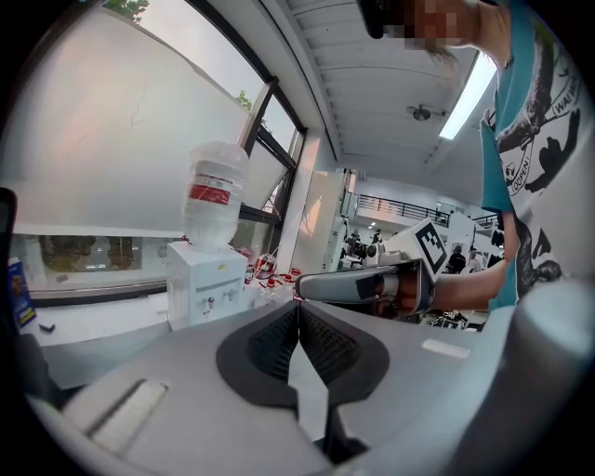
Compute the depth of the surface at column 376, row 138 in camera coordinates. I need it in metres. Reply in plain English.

Measured from the camera, the surface at column 376, row 138 is 1.98 metres away.

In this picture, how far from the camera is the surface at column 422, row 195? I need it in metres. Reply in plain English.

The camera sees the surface at column 422, row 195 at a depth of 4.62 metres.

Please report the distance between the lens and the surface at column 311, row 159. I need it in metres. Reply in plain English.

From where the picture was taken, the surface at column 311, row 159 is about 1.83 metres away.

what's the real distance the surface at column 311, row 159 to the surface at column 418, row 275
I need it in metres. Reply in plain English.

The distance of the surface at column 311, row 159 from the surface at column 418, row 275 is about 2.06 metres.

